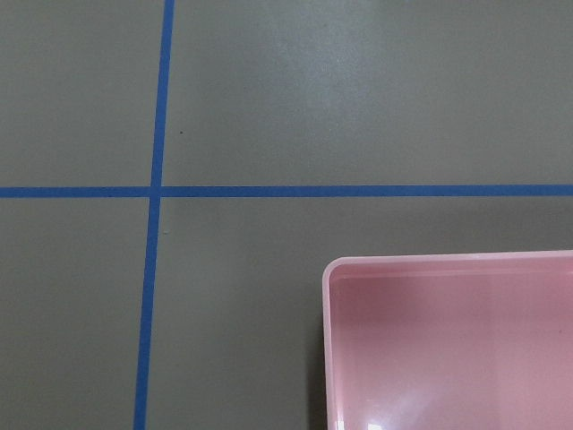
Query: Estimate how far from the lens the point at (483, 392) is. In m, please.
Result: ~0.344 m
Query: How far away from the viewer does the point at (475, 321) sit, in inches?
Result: ~14.0 in
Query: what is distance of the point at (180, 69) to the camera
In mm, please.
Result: ~414 mm
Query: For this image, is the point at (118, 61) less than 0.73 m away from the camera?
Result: Yes
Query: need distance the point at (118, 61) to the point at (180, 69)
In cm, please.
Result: ~6.5 cm
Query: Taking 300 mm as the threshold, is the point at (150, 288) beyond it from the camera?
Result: Yes
